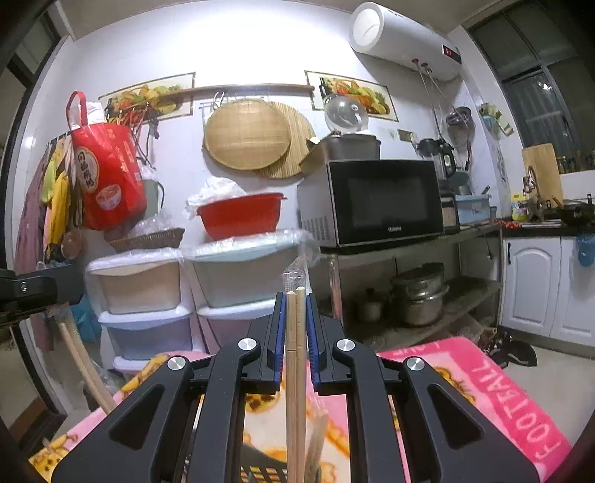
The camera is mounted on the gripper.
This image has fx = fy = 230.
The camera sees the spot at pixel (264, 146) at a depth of 91.6cm.
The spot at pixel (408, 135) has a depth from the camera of 120.1cm.
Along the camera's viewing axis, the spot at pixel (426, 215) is 66.4cm out.
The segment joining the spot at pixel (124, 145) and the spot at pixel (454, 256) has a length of 193.5cm.
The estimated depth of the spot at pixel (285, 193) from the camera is 98.4cm.
